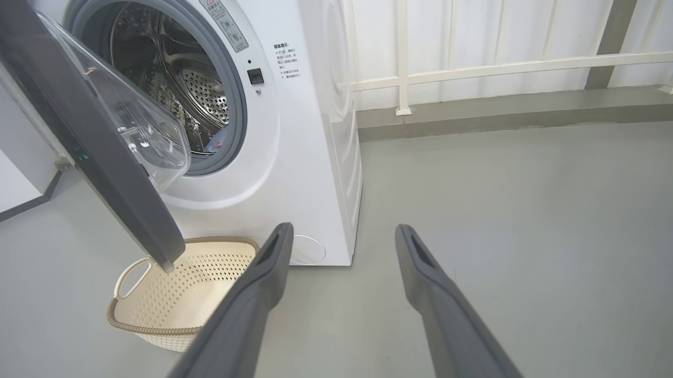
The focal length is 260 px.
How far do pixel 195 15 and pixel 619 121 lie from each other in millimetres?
1457

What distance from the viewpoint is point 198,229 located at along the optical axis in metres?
0.595

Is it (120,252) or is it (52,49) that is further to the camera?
(120,252)

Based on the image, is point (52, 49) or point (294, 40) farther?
point (294, 40)

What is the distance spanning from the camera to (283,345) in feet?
1.611

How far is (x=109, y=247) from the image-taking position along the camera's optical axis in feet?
2.707

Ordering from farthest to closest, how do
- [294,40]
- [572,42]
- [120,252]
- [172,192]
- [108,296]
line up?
[572,42]
[120,252]
[108,296]
[172,192]
[294,40]

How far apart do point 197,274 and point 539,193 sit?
37.41 inches

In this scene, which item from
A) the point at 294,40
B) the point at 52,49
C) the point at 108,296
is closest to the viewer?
the point at 52,49

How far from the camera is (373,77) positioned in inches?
43.35

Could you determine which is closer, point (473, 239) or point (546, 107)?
point (473, 239)

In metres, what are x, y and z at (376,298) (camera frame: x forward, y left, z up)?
(0.538, -0.086, -0.234)

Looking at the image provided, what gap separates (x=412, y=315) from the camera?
1.618ft

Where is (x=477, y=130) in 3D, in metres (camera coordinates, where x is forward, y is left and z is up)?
(1.099, -0.608, 0.243)

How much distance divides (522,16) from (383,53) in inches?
21.32

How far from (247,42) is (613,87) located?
153.0 cm

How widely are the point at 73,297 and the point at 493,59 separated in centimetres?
165.6

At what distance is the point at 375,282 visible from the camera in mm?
574

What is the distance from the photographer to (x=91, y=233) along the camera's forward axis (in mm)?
906

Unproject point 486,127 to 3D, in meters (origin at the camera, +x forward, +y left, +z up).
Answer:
(1.082, -0.639, 0.255)

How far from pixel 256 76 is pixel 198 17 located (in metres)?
0.108

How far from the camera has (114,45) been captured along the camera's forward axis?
473mm

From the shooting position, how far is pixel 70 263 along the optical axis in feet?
2.607
